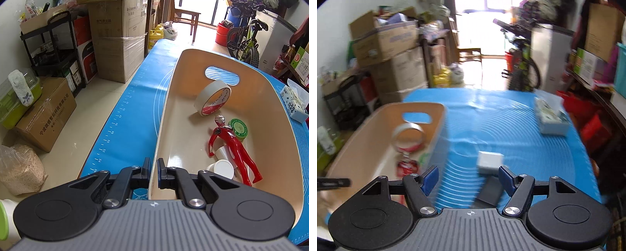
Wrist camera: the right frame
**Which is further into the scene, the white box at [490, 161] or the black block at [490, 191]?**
The white box

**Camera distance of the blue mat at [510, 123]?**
42.5 cm

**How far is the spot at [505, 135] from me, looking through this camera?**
39.0 cm

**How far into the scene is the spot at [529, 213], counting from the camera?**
5.3 cm

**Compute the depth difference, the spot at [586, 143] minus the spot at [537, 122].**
24.6 cm

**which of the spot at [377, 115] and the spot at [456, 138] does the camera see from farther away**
The spot at [456, 138]

